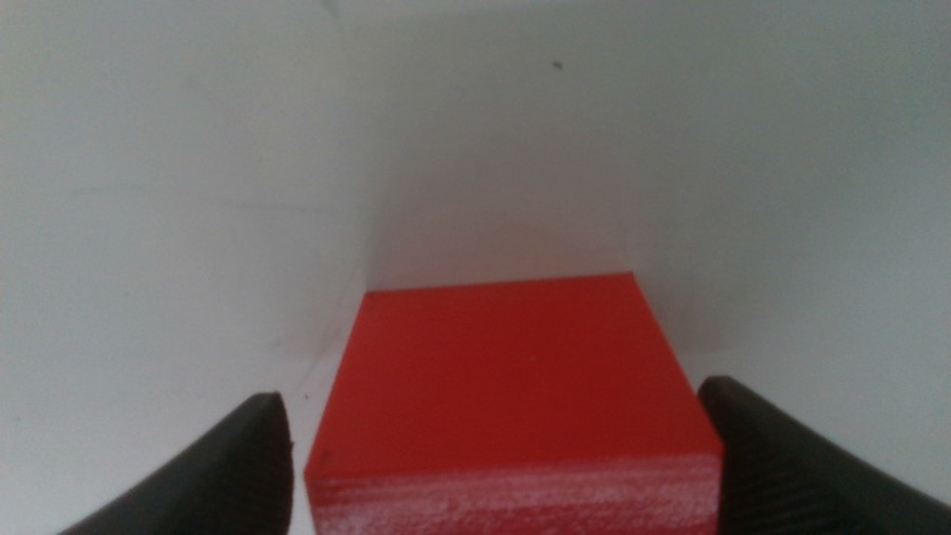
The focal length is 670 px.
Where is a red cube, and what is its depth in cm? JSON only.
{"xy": [513, 393], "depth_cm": 10.1}
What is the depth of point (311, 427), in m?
0.142
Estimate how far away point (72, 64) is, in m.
0.113
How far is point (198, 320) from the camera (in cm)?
13.1
